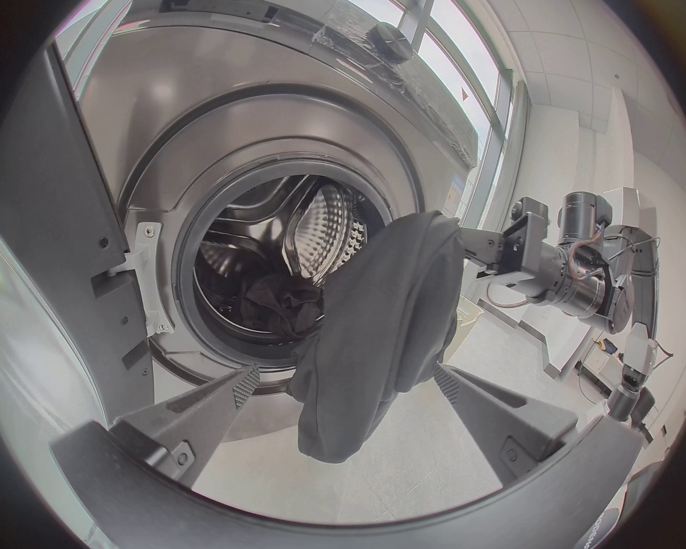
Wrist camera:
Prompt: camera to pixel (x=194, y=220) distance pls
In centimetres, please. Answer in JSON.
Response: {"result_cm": 13.9}

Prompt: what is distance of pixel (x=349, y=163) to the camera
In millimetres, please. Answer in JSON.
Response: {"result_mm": 197}

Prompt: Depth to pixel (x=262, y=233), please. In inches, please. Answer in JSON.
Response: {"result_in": 17.3}

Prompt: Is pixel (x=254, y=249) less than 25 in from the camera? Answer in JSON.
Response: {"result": true}

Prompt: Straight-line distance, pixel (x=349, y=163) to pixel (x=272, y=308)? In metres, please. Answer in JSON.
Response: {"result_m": 0.274}

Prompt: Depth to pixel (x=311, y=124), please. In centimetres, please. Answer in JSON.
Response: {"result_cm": 15.6}

